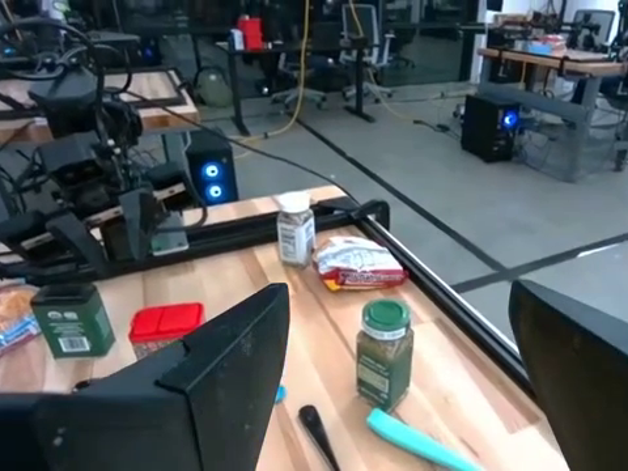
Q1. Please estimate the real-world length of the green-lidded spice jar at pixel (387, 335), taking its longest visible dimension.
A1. A ruler laid along the green-lidded spice jar at pixel (387, 335) would read about 110 mm.

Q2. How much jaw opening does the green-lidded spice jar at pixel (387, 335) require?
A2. The green-lidded spice jar at pixel (387, 335) is approximately 51 mm in width.

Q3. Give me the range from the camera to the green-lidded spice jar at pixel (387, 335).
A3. The camera sees the green-lidded spice jar at pixel (387, 335) at a depth of 377 mm.

